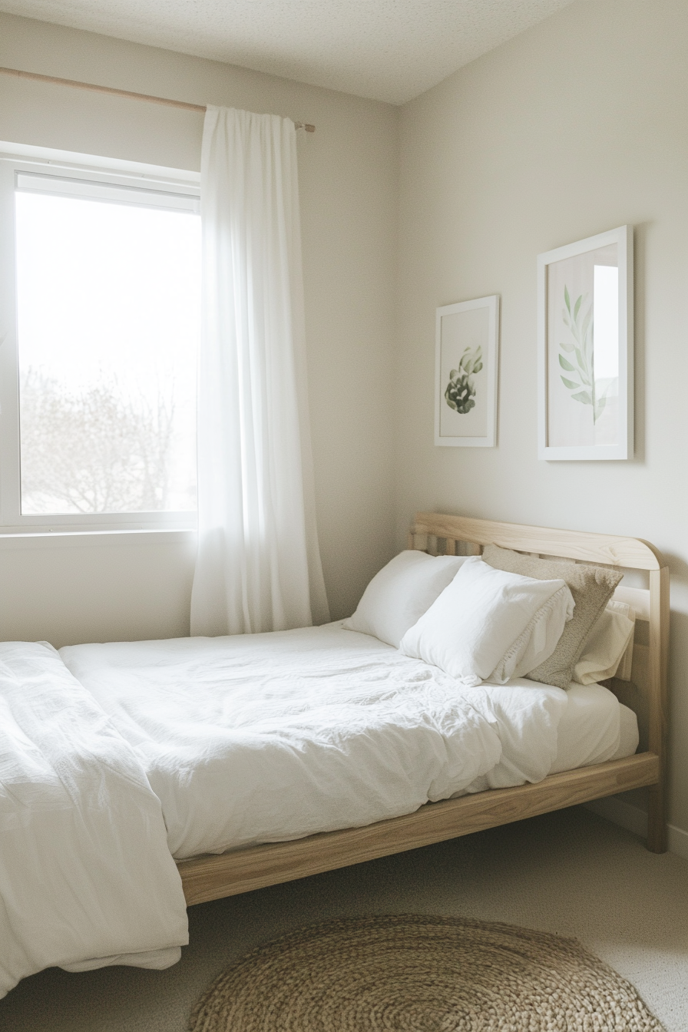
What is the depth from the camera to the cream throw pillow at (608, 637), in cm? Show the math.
Edge pixels: (611, 600), (604, 679)
Actual size parallel to the image plane ~ 24.8 cm
Apparent size = sqrt((611 - 604)**2 + (679 - 600)**2) = 79 px
Focal length ~ 800 px
Distance from the camera = focal length * actual size / apparent size = 800 * 24.8 / 79 = 251.1 cm
